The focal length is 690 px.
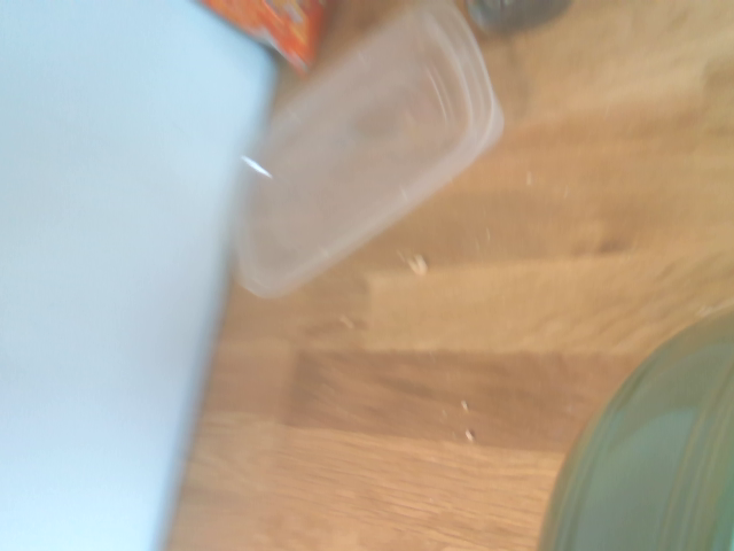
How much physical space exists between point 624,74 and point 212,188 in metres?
0.30

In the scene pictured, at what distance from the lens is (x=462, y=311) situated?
38.7cm

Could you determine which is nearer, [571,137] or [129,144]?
[571,137]

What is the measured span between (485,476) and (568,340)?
3.12 inches

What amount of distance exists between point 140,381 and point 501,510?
0.26 meters

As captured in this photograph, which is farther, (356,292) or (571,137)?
(356,292)

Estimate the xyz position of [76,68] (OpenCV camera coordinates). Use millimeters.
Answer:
(-188, -136, 455)

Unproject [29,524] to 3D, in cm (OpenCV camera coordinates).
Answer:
(-19.6, 14.3, 40.8)

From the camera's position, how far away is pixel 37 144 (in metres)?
0.43

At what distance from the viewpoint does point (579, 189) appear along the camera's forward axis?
0.37 meters

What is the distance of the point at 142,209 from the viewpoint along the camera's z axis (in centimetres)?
48.5

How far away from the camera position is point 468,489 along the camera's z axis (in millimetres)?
351

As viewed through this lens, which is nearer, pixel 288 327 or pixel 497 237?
pixel 497 237

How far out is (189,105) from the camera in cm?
52.2

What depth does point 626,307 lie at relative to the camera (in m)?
0.33

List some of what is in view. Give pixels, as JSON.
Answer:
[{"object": "clear lid", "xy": [367, 150]}]

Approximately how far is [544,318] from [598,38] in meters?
0.16

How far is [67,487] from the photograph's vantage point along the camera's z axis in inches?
16.82
